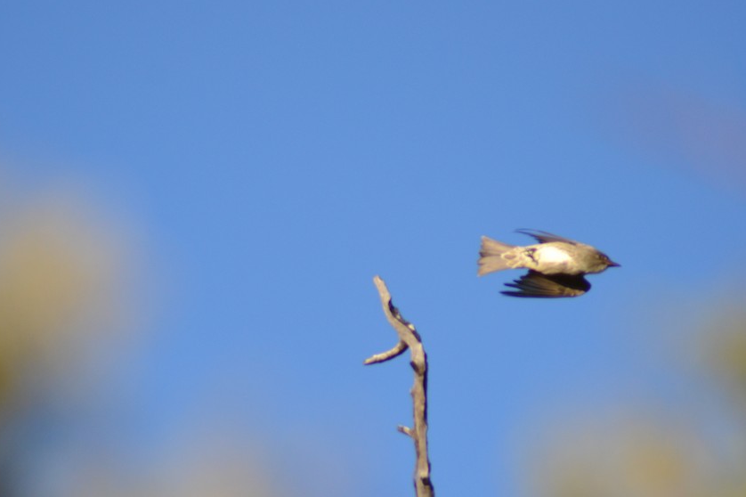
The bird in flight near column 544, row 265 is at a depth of 162 cm.
